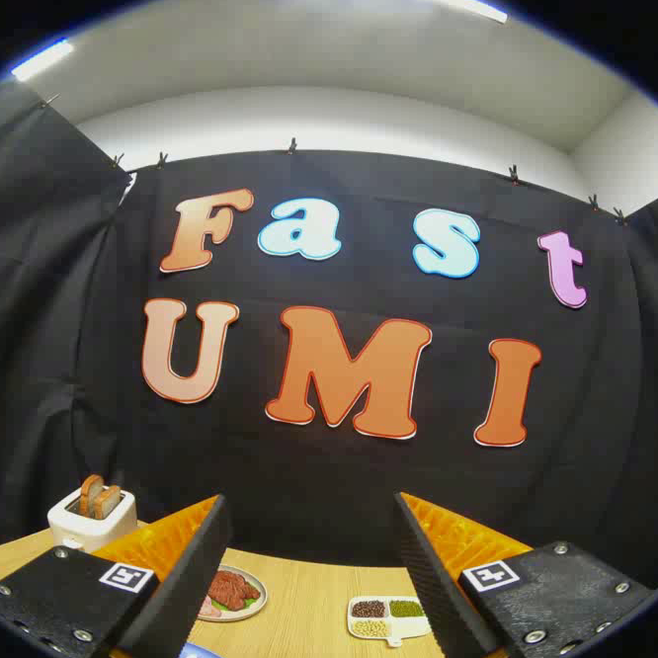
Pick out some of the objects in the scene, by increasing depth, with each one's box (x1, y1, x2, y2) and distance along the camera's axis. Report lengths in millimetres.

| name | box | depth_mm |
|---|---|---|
| bread slice | [90, 485, 121, 520] | 418 |
| plate of meat | [199, 565, 268, 622] | 432 |
| purple letter | [537, 231, 587, 308] | 701 |
| orange letter | [473, 339, 541, 447] | 707 |
| blue letter | [412, 208, 480, 279] | 752 |
| orange letter | [266, 306, 432, 440] | 756 |
| blue letter | [258, 199, 342, 260] | 808 |
| orange letter | [142, 298, 239, 404] | 861 |
| orange letter | [159, 189, 254, 273] | 863 |

